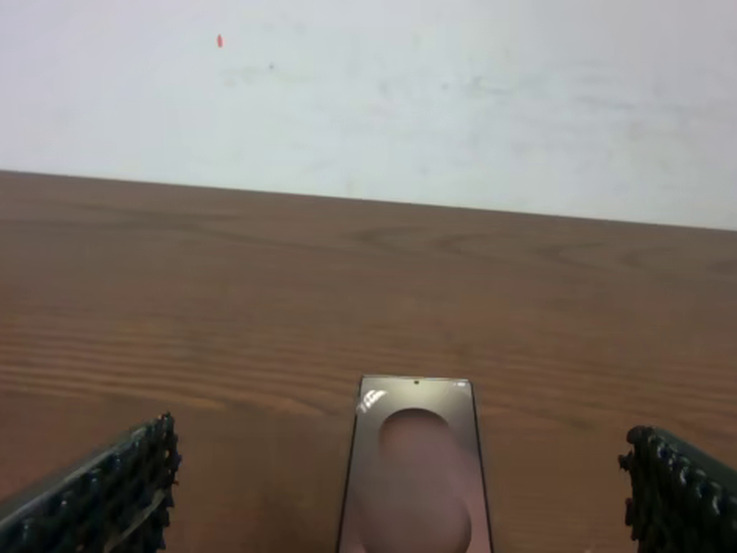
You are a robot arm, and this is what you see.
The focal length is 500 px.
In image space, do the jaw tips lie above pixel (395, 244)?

no

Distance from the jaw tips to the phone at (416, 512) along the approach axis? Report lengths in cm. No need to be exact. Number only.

11

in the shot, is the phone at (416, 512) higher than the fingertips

no

